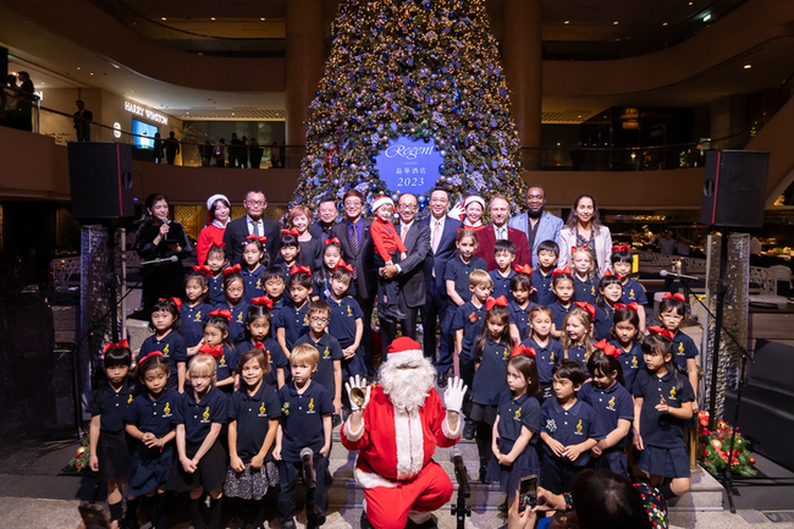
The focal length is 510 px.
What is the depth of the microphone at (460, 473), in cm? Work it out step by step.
Edges: (454, 449), (468, 497)
True size across the view ≈ 25.4 cm
Apparent size = sqrt((468 - 454)^2 + (497 - 449)^2) = 50 px
Depth = focal length * true size / apparent size = 510 * 25.4 / 50 = 259.1 cm
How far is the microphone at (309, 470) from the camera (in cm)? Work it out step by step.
Edges: (306, 447), (310, 488)
True size across the view ≈ 21.1 cm
Apparent size = sqrt((310 - 306)^2 + (488 - 447)^2) = 41 px
Depth = focal length * true size / apparent size = 510 * 21.1 / 41 = 262.5 cm
